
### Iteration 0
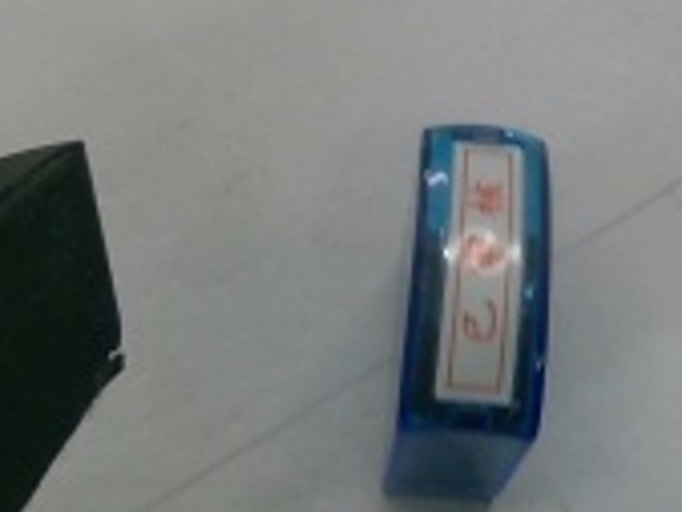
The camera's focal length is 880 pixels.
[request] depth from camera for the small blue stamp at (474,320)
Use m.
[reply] 0.12 m

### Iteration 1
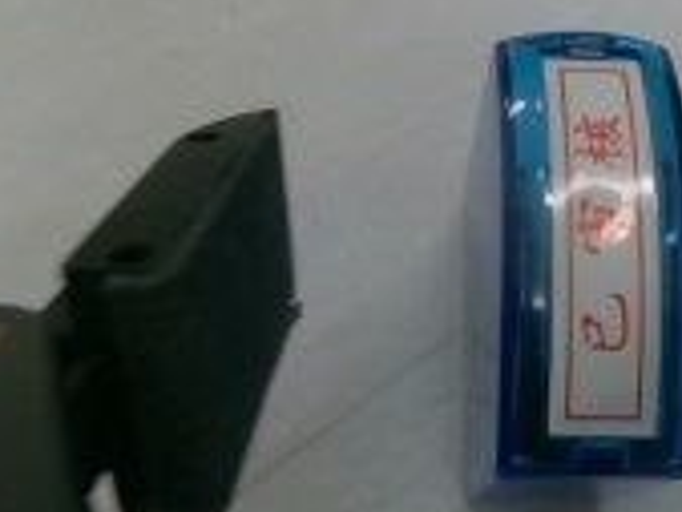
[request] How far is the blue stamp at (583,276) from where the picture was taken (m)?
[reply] 0.08 m
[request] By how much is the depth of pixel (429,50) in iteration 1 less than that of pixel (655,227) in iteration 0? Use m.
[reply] 0.03 m
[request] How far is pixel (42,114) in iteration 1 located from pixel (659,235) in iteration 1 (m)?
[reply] 0.11 m
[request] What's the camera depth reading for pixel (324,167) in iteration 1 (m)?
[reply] 0.15 m
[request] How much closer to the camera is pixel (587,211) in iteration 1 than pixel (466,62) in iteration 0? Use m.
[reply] 0.12 m
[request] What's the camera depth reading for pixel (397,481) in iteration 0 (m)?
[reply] 0.15 m
